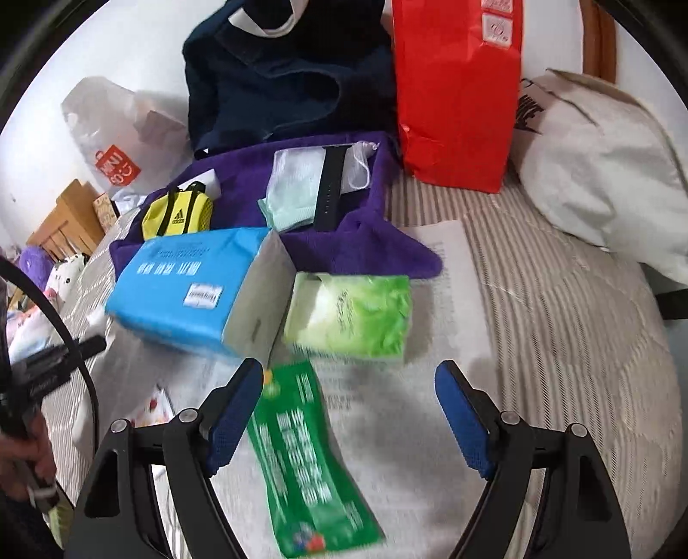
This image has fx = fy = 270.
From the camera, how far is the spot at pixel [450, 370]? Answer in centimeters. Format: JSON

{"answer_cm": 9.9}

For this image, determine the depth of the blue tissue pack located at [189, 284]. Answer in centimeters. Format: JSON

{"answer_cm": 14.4}

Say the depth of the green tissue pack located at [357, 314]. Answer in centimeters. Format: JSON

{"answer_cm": 15.5}

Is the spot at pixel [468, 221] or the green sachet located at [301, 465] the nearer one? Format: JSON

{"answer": "green sachet located at [301, 465]"}

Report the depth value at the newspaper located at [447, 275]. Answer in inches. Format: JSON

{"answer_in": 7.4}

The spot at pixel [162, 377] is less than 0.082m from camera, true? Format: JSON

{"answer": false}

